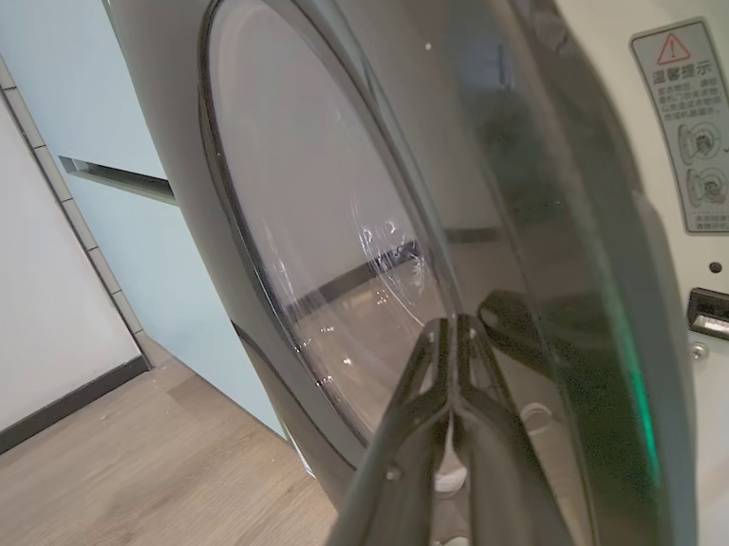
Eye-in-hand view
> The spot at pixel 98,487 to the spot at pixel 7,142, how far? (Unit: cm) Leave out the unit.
64.5
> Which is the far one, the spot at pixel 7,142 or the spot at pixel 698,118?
spot at pixel 7,142
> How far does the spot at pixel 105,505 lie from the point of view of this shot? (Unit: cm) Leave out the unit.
87.1
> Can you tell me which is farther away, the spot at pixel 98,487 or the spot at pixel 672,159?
spot at pixel 98,487
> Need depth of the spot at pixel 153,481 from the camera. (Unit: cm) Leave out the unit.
89.8
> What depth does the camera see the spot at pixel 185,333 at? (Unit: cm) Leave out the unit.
85.9
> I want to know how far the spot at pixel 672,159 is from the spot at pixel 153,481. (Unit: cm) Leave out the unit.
97.3
